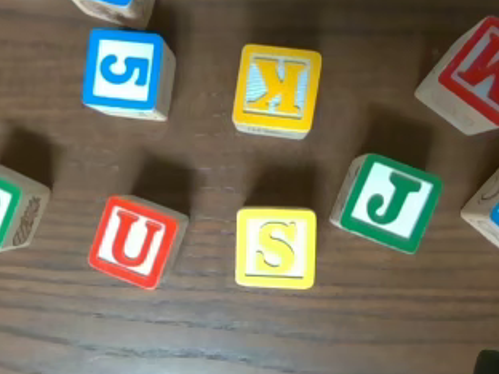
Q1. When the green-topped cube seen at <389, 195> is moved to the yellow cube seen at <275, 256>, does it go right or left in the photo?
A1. Left

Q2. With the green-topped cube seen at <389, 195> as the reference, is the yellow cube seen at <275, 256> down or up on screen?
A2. Down

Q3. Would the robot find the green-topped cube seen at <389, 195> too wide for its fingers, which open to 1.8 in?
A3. Nope

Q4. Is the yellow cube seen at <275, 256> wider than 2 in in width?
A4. Nope

